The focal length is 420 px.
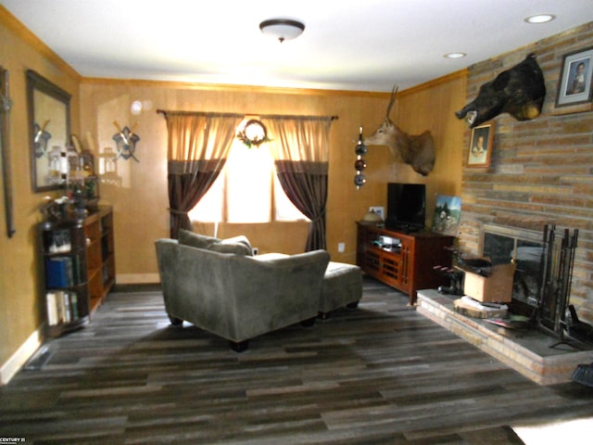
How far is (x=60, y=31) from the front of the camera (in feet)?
10.8

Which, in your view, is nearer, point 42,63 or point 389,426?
point 389,426

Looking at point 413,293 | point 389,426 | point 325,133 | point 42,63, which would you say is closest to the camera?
point 389,426

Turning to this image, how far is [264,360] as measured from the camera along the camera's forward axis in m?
3.23

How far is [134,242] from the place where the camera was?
5.27 m

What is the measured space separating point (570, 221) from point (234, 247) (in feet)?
8.40

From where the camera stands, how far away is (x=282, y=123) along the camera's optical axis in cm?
541

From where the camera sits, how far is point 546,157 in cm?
343

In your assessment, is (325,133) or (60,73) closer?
(60,73)

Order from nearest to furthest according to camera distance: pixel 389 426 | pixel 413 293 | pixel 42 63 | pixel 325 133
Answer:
pixel 389 426 → pixel 42 63 → pixel 413 293 → pixel 325 133

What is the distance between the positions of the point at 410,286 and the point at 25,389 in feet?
11.5

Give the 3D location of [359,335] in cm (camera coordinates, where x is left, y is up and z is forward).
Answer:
(-56, -100, 374)

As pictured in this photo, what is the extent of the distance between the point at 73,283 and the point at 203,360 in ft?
4.55

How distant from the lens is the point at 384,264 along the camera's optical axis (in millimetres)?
5066

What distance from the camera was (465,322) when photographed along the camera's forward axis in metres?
3.65

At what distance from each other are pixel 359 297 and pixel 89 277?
2657 mm

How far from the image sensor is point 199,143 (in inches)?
204

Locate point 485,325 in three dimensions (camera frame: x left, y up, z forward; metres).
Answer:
(-1.54, -0.84, 3.44)

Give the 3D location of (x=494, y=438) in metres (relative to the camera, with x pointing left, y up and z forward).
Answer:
(-1.08, -1.18, 2.31)

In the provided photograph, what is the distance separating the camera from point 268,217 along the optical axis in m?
5.59

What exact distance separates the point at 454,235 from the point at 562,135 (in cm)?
155

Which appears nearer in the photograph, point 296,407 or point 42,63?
point 296,407

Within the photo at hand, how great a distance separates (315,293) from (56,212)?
2359mm
